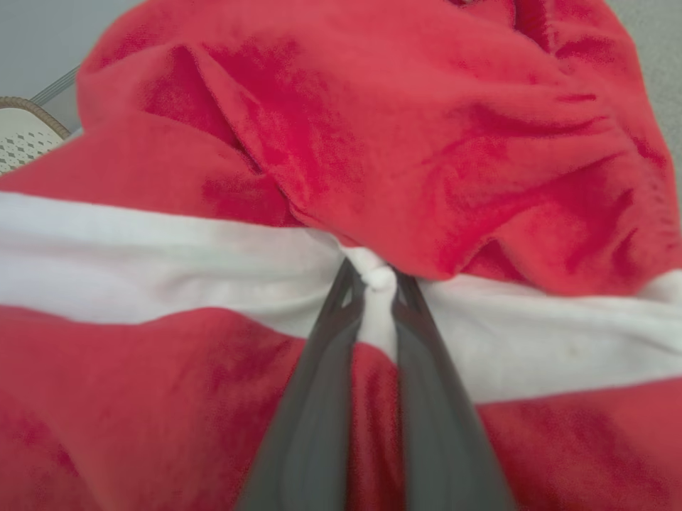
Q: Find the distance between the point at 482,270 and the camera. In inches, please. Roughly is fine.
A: 4 inches
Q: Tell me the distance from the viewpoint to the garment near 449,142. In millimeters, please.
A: 89 millimeters
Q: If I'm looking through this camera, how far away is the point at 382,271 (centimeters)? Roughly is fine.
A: 9 centimeters
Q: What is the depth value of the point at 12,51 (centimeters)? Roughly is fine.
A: 45 centimeters
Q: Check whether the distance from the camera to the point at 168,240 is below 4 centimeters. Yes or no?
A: no
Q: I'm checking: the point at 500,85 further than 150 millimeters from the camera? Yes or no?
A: no
